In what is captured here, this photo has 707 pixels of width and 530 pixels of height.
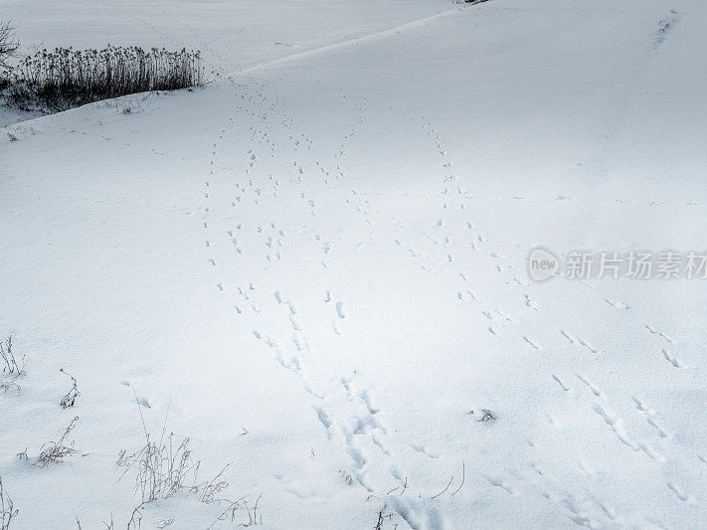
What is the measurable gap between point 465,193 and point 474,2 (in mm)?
24198

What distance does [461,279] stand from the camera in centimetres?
607

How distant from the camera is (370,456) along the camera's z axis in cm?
357

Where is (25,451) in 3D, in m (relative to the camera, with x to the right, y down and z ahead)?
(-1.96, 1.11, 3.07)

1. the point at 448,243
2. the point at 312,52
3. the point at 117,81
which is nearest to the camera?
the point at 448,243

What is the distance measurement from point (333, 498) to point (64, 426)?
1.91 metres

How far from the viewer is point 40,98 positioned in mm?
14360

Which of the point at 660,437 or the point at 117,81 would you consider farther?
the point at 117,81

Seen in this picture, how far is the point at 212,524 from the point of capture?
2.75 metres

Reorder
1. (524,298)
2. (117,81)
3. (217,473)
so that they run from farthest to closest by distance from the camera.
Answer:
1. (117,81)
2. (524,298)
3. (217,473)

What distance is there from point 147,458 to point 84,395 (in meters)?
1.05

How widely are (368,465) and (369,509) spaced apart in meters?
0.42

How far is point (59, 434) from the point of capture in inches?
134

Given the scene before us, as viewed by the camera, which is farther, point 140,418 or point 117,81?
point 117,81

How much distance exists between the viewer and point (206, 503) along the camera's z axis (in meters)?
2.92

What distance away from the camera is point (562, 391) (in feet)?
13.9

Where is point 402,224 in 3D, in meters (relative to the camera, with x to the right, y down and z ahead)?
(0.72, -0.60, 7.54)

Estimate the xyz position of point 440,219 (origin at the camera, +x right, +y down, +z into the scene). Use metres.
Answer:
(1.28, -0.68, 7.62)

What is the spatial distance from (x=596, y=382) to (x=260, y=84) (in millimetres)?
13899

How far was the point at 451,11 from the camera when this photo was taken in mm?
24368

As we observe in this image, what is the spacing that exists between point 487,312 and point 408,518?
109 inches

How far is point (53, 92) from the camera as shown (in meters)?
14.3
